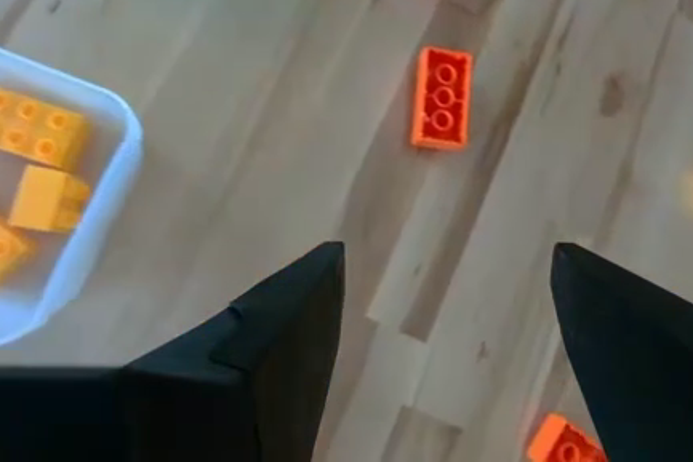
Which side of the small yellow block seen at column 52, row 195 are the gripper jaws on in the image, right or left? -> right
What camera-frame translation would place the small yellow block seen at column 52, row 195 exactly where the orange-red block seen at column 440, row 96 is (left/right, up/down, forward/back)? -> right 0.209 m / up 0.064 m / forward 0.081 m
